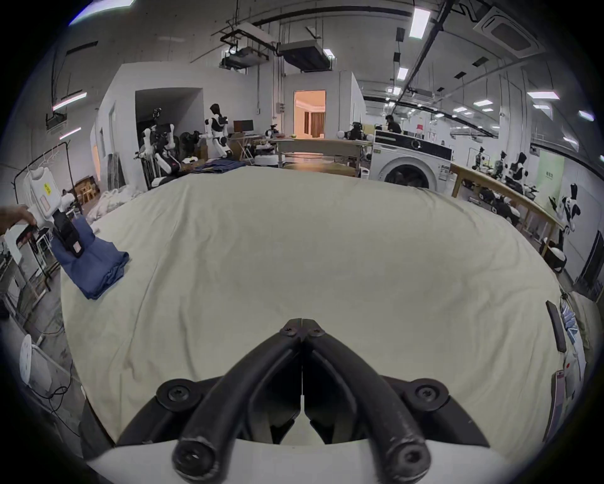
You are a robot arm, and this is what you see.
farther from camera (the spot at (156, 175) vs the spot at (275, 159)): the spot at (275, 159)
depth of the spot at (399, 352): 159 mm
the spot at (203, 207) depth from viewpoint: 472 mm
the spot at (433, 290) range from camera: 232 mm
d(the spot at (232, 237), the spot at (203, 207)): 216 mm
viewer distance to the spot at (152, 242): 322 mm
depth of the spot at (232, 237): 348 mm
